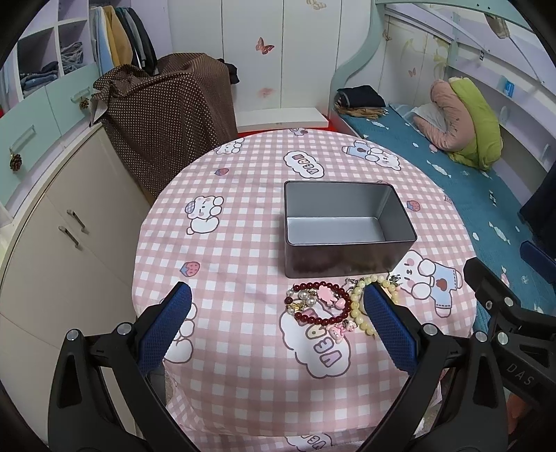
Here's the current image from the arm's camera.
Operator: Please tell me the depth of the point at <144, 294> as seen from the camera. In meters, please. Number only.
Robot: 0.223
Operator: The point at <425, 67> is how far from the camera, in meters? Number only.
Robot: 1.117
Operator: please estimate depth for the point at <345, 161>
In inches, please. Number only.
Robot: 15.8
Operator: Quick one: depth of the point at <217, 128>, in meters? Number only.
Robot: 0.807
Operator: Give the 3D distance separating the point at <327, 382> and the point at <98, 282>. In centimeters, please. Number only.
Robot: 81.5
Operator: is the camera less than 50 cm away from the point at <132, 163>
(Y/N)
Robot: N
